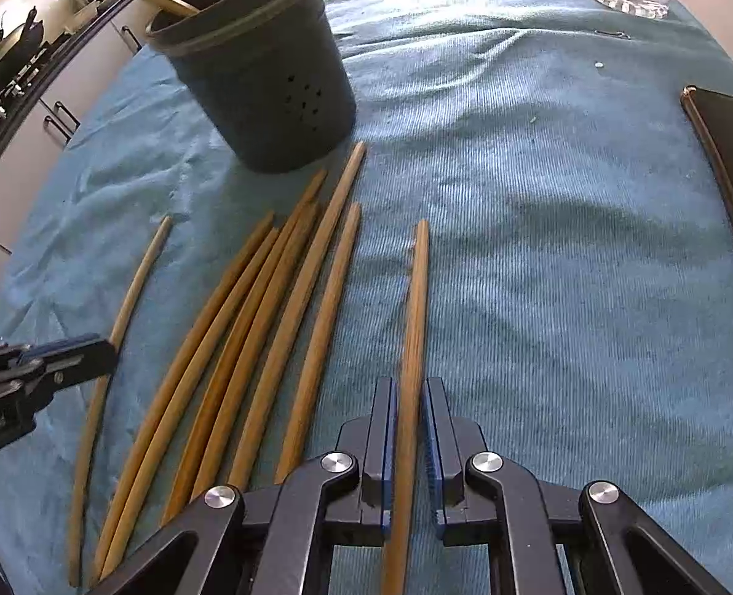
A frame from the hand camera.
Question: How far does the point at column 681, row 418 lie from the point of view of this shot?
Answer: 9.7 cm.

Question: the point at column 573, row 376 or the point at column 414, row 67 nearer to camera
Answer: The point at column 573, row 376.

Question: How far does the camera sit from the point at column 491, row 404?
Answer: 12.2 cm.

